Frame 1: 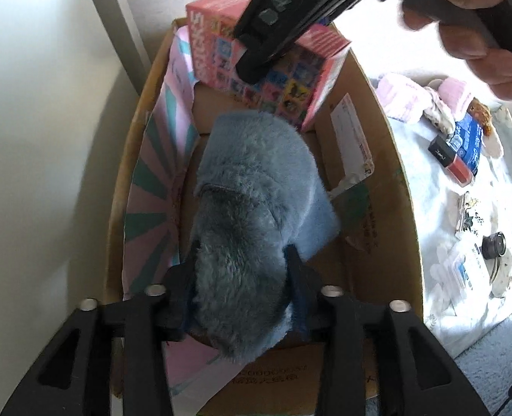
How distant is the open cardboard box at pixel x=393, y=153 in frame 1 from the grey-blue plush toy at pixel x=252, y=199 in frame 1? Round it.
It comes to 0.11 metres.
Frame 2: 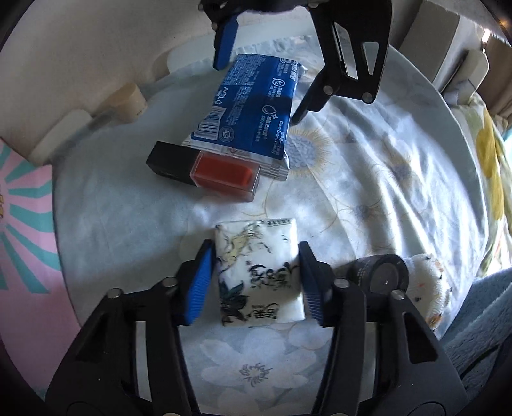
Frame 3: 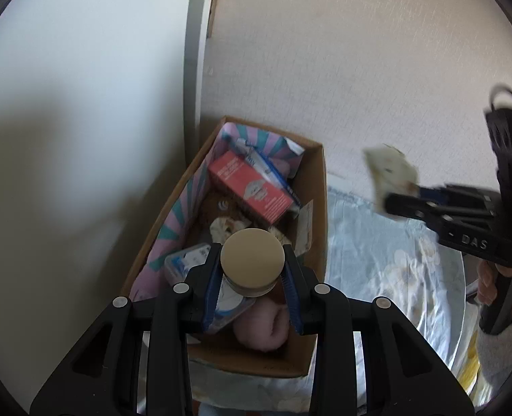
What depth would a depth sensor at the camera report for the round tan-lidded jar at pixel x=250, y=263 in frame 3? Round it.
It's about 0.10 metres away.
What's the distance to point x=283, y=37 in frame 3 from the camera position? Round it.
It's about 0.23 metres away.
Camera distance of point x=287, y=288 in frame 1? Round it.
Maybe 0.09 metres.
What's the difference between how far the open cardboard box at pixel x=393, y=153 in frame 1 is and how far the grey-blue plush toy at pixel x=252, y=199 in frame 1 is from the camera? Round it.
Around 0.04 metres, I think.
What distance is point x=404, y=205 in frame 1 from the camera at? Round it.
The camera is 0.13 metres from point x=404, y=205 in frame 1.
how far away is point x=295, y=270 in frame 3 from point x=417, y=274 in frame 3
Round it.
approx 0.49 metres
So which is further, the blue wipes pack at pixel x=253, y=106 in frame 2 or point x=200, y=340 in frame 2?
The blue wipes pack at pixel x=253, y=106 in frame 2 is the farther one.
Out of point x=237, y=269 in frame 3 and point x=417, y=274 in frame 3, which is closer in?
Point x=237, y=269 in frame 3, it seems.
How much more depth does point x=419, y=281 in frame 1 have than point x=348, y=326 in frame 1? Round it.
Point x=419, y=281 in frame 1 is 0.05 metres farther back.
